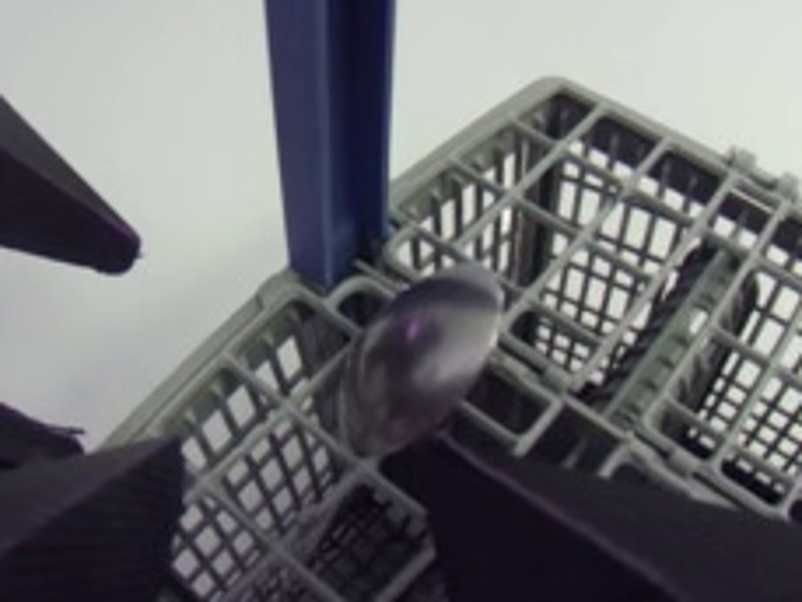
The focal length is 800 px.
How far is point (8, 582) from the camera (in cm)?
6.3
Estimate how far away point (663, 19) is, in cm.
39.5
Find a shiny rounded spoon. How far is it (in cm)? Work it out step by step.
Pixel: (418, 341)
Opposite edges: (354, 447), (480, 270)
Apparent size = √((480 - 354)² + (447 - 270)²) = 217 px
Actual size ≈ 4.0 cm
Distance = focal length · actual size / apparent size = 800 · 4.0 / 217 = 14.7 cm
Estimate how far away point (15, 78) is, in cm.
42.5
